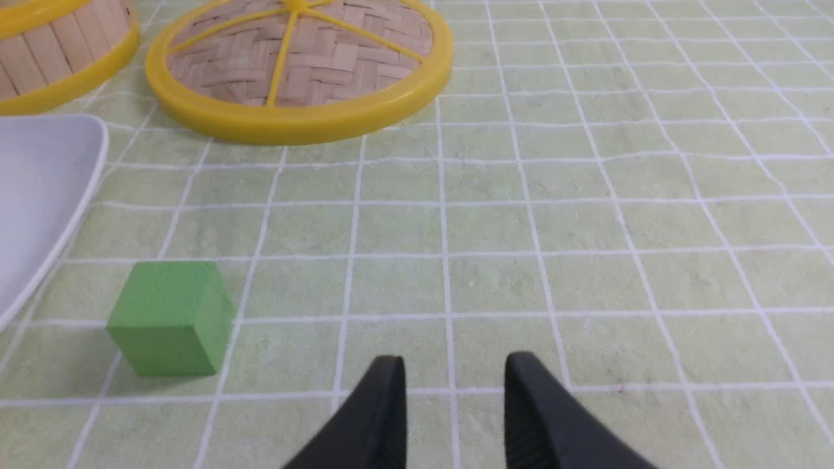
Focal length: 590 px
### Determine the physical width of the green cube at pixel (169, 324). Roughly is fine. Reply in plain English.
I'd put it at 5 centimeters.

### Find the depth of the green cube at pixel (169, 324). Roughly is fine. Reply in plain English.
It's 23 centimeters away.

